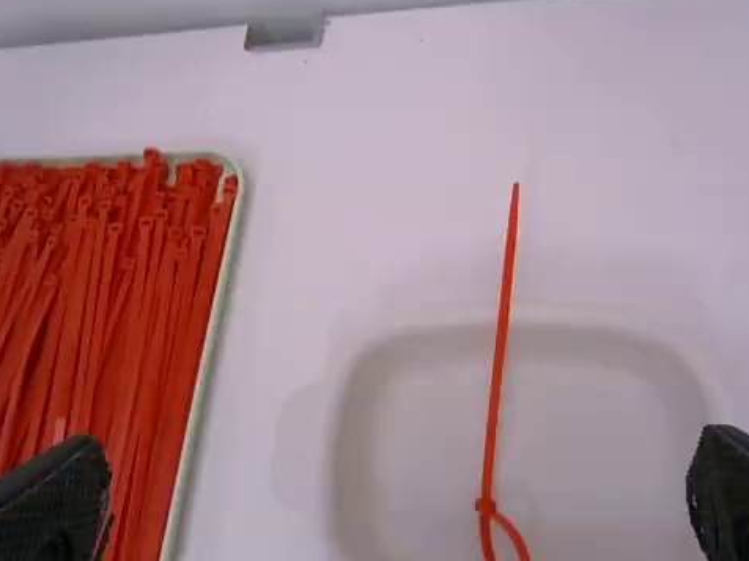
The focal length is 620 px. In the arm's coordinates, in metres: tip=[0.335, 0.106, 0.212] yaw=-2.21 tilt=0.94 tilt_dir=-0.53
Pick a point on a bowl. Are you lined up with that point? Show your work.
Bowl: pixel (345, 442)
Going straight down, the gripper lands at: (478, 533)
Gap right in the picture ≈ -0.064 m
Gap up in the picture ≈ 0.042 m
Picture right, in the arm's axes = (cos(yaw), sin(yaw)) = (cos(-2.21), sin(-2.21)) = (-0.597, -0.803)
Picture up, in the arm's axes = (-sin(yaw), cos(yaw)) = (0.803, -0.597)
Move = gap right * picture right + gap up * picture up = -0.064 * (-0.597, -0.803) + 0.042 * (0.803, -0.597) = (0.072, 0.026) m
Goal = tip + move = (0.335, 0.106) + (0.072, 0.026) = (0.407, 0.132) m
Length of the move = sqrt(0.072^2 + 0.026^2) = 0.077 m
Lined up (within 0.02 m)? 0.077 >= 0.02, so no
